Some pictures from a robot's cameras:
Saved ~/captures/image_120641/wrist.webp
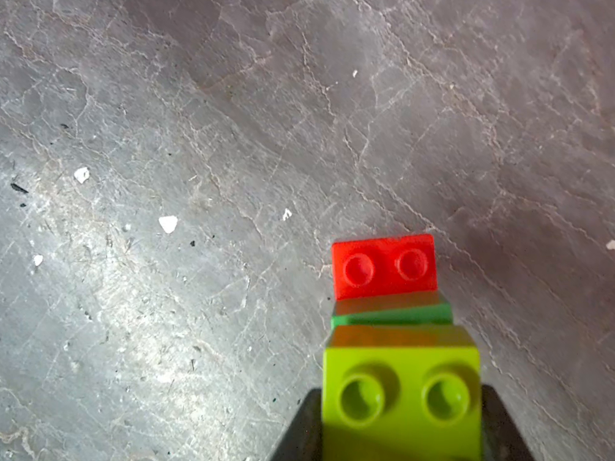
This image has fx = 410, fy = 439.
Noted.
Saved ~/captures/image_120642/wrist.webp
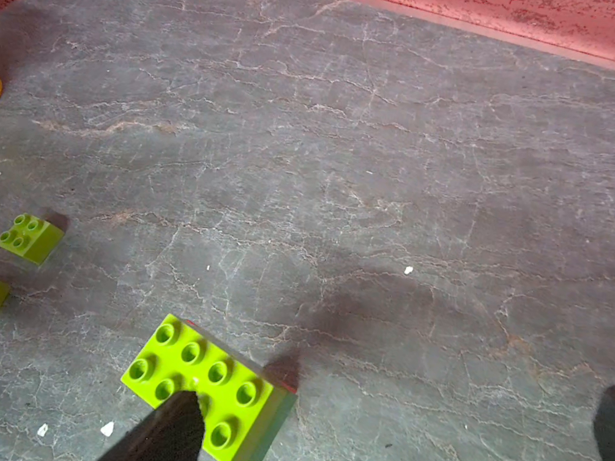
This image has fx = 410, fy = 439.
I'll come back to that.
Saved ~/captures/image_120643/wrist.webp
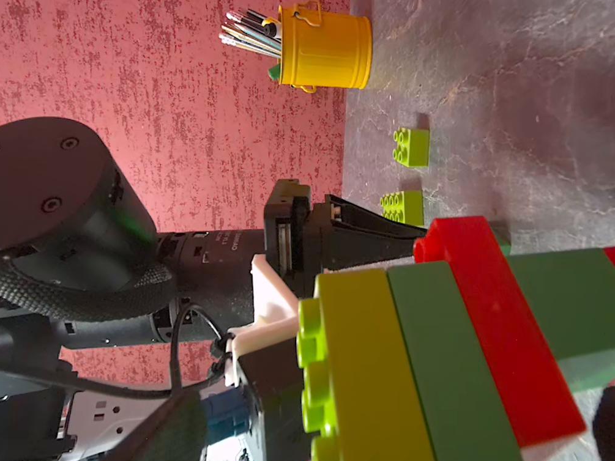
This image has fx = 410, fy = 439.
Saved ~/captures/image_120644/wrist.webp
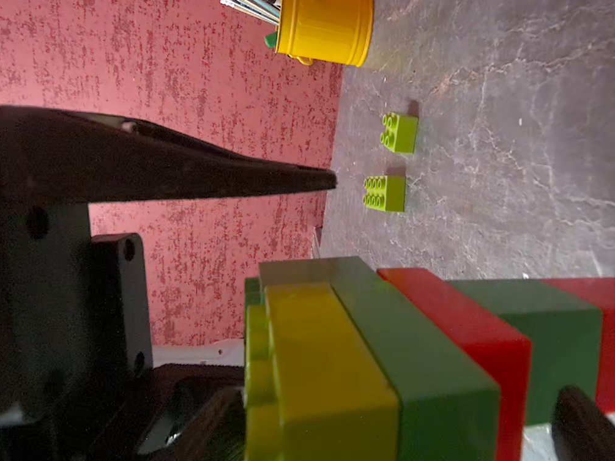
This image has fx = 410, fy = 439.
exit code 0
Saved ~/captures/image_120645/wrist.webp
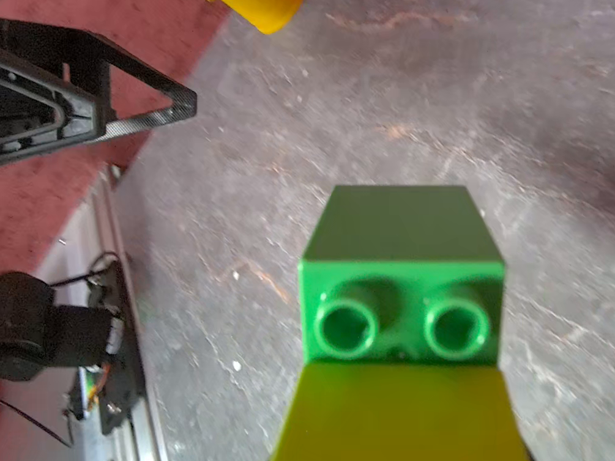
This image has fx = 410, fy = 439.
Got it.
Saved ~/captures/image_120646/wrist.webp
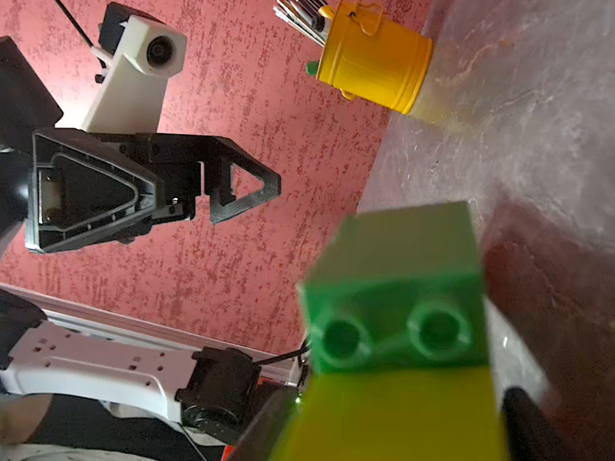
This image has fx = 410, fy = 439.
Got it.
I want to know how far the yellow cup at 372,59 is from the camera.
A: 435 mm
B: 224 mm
A
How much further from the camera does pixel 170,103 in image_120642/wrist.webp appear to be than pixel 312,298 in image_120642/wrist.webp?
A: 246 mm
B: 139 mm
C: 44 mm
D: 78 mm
B
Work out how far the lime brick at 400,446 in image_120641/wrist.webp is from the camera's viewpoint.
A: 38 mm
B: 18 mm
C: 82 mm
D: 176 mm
C
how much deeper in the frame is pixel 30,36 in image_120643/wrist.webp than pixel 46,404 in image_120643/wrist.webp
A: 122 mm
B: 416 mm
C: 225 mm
C
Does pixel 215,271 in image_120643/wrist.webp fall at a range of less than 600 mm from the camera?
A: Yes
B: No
A
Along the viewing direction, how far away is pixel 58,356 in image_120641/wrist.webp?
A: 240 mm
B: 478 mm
A
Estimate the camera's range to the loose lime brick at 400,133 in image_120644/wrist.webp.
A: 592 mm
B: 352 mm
B
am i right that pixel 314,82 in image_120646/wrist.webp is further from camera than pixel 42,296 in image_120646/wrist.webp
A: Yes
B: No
B
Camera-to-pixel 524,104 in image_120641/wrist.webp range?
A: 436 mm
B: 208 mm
B
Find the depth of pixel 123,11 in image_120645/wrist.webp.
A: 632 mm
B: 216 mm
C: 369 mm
A
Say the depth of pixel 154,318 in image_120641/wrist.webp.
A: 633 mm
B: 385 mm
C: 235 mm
C
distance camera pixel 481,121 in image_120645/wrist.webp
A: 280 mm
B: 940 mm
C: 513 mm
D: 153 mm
A
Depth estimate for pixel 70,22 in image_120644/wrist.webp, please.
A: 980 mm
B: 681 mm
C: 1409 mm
B
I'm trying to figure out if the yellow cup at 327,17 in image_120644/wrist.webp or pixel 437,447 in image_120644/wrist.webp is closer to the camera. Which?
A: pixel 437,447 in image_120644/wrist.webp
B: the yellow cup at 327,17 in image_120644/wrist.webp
A
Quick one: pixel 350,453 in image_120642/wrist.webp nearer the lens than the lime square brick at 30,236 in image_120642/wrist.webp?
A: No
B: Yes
B
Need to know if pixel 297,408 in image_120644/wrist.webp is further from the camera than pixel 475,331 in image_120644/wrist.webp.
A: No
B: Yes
A
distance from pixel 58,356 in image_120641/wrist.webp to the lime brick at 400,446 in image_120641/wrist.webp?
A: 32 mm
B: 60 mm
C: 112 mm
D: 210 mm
D
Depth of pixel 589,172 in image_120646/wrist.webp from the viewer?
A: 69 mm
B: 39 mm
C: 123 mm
C
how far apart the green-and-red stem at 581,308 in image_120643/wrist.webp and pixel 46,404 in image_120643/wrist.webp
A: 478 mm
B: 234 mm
A
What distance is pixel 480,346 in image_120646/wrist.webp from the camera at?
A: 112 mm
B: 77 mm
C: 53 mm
B
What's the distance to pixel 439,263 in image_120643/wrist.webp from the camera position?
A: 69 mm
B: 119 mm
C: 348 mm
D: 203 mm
B
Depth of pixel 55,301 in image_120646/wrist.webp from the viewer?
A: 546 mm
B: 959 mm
B
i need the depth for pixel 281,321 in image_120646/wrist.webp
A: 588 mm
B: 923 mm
B
